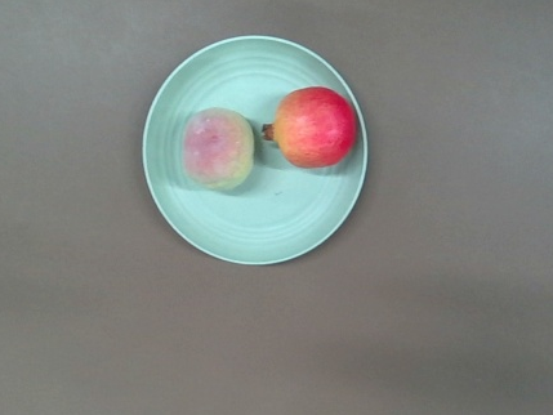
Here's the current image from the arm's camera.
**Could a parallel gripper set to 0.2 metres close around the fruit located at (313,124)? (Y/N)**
Y.

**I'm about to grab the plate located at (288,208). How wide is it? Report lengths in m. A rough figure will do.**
0.23 metres.

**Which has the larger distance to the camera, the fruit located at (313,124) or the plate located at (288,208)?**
The plate.

